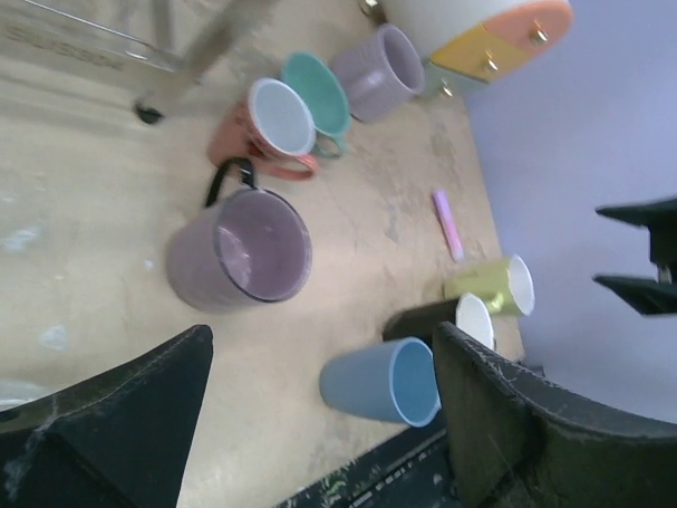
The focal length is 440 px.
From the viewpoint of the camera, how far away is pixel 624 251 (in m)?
0.748

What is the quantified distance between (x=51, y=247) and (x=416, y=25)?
0.526 m

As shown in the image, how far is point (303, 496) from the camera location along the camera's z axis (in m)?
0.416

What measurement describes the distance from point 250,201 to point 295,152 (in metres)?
0.065

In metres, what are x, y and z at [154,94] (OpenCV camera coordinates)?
(-0.148, -0.128, 0.350)

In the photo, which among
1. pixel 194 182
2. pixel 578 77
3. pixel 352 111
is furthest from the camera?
pixel 578 77

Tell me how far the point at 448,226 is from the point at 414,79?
0.233 m

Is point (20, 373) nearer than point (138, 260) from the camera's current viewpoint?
Yes

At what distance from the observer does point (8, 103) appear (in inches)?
12.08

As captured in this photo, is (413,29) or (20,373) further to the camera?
(413,29)

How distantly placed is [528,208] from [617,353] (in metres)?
0.311

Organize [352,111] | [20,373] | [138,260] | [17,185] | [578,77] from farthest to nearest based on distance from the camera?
[578,77]
[352,111]
[138,260]
[17,185]
[20,373]

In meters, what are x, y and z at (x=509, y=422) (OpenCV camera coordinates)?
(0.032, 0.031, 0.079)

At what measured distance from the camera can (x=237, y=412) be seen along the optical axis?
1.242 feet

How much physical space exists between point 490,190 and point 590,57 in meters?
0.292

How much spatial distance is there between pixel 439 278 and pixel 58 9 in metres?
0.549

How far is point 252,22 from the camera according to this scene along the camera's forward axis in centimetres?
29.1

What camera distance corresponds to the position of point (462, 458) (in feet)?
0.360

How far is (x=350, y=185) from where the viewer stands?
56.2 centimetres

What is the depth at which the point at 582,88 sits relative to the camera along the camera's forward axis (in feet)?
2.555

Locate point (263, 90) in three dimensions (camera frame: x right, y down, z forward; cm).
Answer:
(-6.3, -13.7, 36.8)

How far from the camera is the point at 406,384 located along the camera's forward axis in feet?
1.445

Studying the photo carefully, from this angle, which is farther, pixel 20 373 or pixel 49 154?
pixel 49 154
